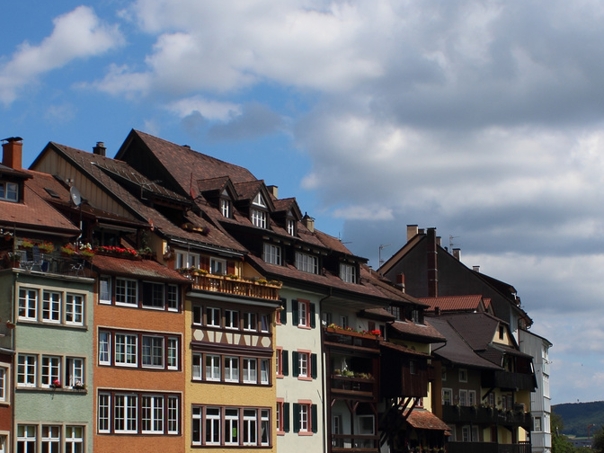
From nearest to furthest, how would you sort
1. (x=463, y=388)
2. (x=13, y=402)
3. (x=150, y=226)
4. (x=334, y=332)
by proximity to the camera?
(x=13, y=402), (x=150, y=226), (x=334, y=332), (x=463, y=388)

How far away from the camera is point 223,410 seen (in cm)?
4663

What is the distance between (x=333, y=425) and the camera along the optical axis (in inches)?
2202

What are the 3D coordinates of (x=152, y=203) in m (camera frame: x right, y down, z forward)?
(-6.32, -0.95, 49.32)

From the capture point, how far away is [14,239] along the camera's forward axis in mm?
41439

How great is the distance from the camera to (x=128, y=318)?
1706 inches

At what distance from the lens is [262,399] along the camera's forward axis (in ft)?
158

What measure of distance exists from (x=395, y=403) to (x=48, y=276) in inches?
949

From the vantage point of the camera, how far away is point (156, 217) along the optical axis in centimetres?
4825

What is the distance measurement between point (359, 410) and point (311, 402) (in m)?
5.52

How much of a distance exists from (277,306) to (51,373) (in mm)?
12665

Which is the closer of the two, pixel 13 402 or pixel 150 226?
pixel 13 402

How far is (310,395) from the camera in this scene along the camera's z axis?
53.5 meters

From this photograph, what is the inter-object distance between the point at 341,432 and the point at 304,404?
4.09 metres

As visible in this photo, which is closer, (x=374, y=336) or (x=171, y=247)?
(x=171, y=247)

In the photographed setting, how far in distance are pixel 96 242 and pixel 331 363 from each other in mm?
15713

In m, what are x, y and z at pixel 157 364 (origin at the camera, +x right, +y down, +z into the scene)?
(-5.49, 5.26, 44.01)

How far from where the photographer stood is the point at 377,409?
189ft

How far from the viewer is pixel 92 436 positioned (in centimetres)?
4069

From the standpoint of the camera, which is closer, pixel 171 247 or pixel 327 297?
pixel 171 247

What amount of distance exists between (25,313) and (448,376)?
34.2 m

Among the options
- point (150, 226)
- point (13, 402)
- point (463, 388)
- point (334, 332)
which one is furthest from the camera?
point (463, 388)

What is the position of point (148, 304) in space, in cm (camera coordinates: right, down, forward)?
(-587, 299, 4444)
